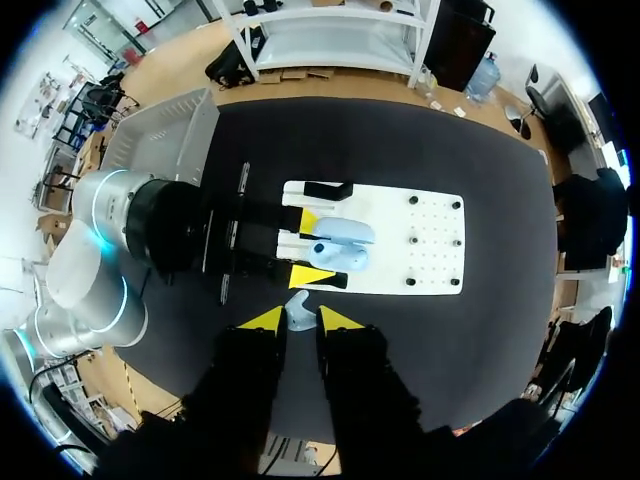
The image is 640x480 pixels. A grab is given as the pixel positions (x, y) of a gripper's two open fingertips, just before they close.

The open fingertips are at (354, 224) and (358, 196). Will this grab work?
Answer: No

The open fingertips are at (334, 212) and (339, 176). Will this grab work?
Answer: Yes

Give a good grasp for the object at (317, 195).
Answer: [[327, 207], [329, 180]]

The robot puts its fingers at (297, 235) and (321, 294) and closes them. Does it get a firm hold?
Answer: Yes

